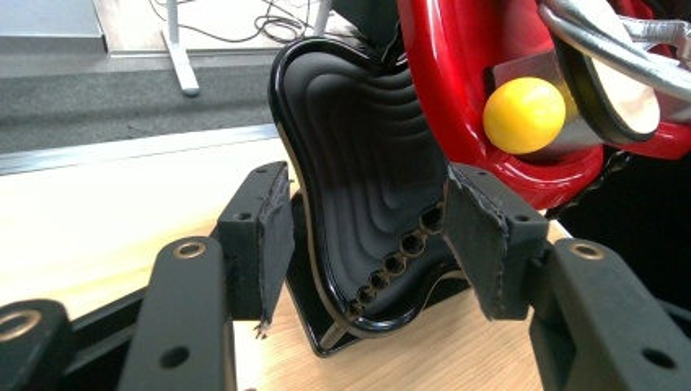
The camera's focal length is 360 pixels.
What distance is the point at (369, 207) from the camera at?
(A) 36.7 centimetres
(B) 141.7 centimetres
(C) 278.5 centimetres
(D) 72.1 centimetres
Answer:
A
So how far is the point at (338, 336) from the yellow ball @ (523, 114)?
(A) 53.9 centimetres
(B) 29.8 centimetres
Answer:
B
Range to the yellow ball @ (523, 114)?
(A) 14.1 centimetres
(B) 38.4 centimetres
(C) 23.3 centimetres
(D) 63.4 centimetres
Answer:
A
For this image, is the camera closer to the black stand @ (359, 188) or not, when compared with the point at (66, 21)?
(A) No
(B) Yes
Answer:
B
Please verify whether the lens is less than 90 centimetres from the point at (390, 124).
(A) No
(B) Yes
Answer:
B
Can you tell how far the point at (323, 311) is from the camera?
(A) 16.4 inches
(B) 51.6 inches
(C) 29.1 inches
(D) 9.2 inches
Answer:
A
